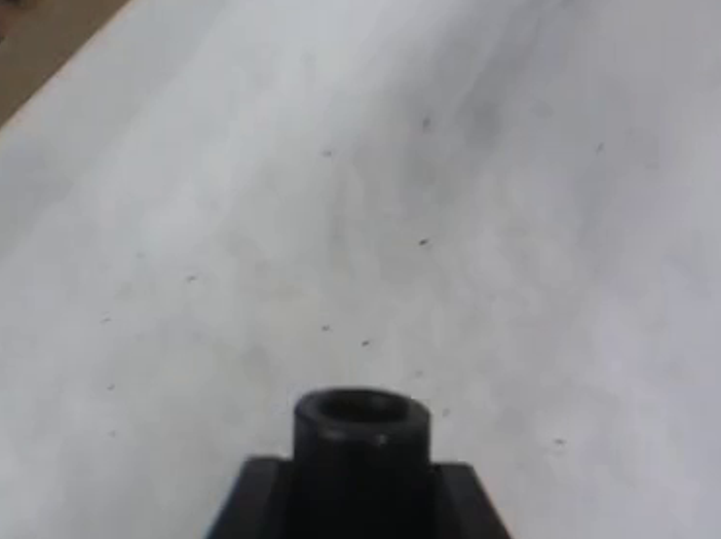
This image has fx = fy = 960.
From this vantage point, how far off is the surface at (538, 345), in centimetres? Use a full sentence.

The surface at (538, 345) is at a depth of 30.5cm.

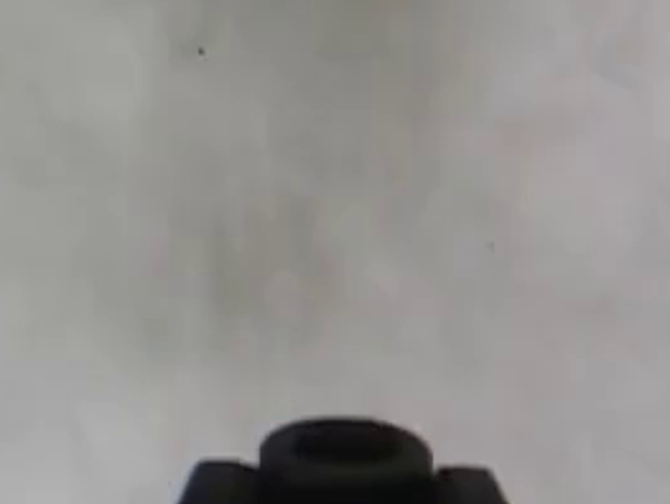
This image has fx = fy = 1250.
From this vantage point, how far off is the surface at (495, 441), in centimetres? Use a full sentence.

The surface at (495, 441) is at a depth of 22.2cm.

